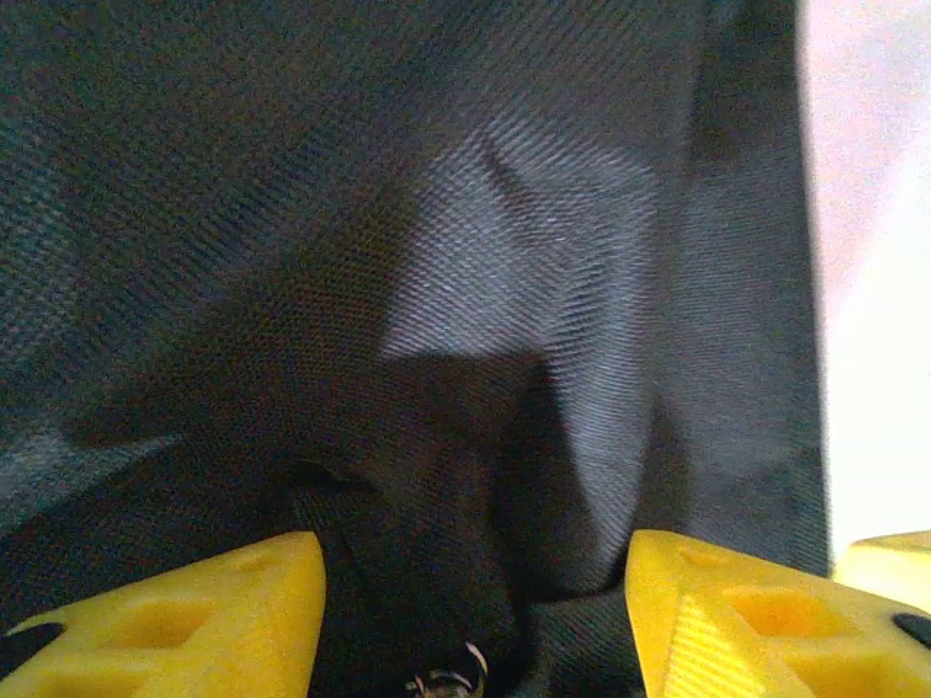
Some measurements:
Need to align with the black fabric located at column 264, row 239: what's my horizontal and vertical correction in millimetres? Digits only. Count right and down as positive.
[-30, -50]
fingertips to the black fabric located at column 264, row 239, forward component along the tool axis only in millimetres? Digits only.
11
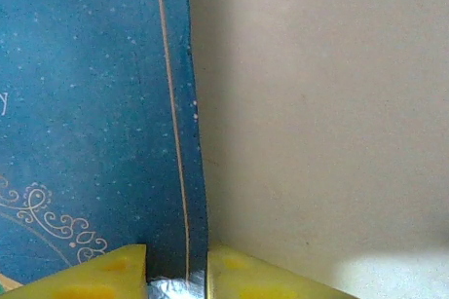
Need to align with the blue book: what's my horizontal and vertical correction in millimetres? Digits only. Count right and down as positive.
[-30, -33]
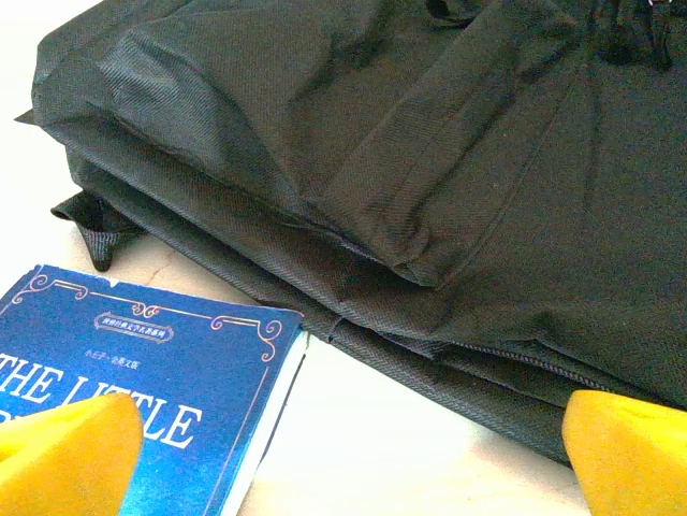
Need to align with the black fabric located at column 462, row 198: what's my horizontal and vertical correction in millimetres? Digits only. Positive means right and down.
[48, -13]
